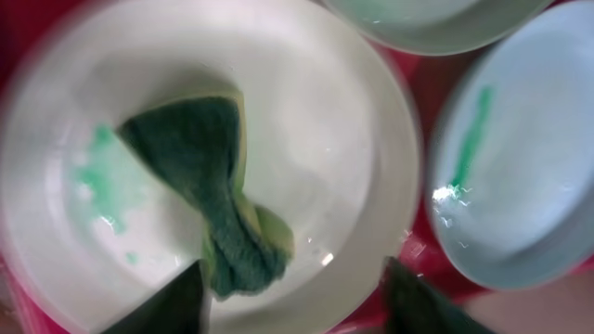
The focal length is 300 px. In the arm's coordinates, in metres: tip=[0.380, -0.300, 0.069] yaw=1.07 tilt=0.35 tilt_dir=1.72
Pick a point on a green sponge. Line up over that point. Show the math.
Green sponge: pixel (184, 137)
Going straight down, the gripper lands at: (259, 200)
Offset right in the image ≈ -0.032 m
Offset up in the image ≈ 0.040 m
Image right, in the arm's axes = (cos(yaw), sin(yaw)) = (cos(1.07), sin(1.07)) = (0.480, 0.877)
Image up, in the arm's axes = (-sin(yaw), cos(yaw)) = (-0.877, 0.480)
Move = offset right * image right + offset up * image up = -0.032 * (0.480, 0.877) + 0.040 * (-0.877, 0.480) = (-0.050, -0.009) m
New position = tip + move = (0.380, -0.300) + (-0.050, -0.009) = (0.330, -0.309) m
Length of the move = sqrt((-0.050)^2 + (-0.009)^2) = 0.051 m
Already lined up (within 0.02 m)? 0.051 >= 0.02, so no
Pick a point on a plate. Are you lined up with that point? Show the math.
Plate: pixel (151, 51)
Going straight down, the gripper lands at: (259, 200)
Offset right in the image ≈ -0.044 m
Offset up in the image ≈ 0.073 m
Image right, in the arm's axes = (cos(yaw), sin(yaw)) = (cos(1.07), sin(1.07)) = (0.480, 0.877)
Image up, in the arm's axes = (-sin(yaw), cos(yaw)) = (-0.877, 0.480)
Move = offset right * image right + offset up * image up = -0.044 * (0.480, 0.877) + 0.073 * (-0.877, 0.480) = (-0.085, -0.004) m
New position = tip + move = (0.380, -0.300) + (-0.085, -0.004) = (0.295, -0.304) m
Length of the move = sqrt((-0.085)^2 + (-0.004)^2) = 0.085 m
Lined up (within 0.02 m)? 0.085 >= 0.02, so no
